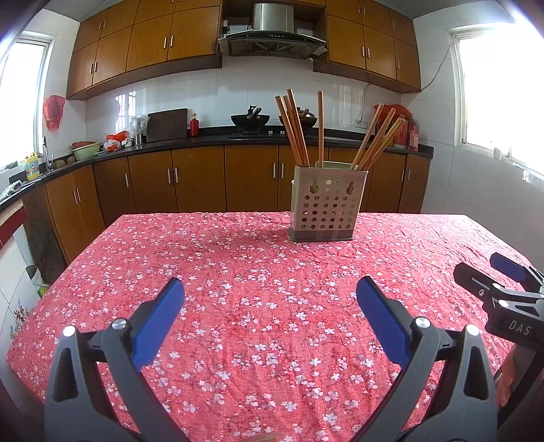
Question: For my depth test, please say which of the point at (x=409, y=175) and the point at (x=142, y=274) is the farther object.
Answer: The point at (x=409, y=175)

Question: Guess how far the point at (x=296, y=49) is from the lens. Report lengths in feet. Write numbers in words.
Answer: Five feet

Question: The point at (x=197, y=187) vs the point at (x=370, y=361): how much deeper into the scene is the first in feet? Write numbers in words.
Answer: Four feet

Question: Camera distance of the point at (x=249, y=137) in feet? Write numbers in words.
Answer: Five feet

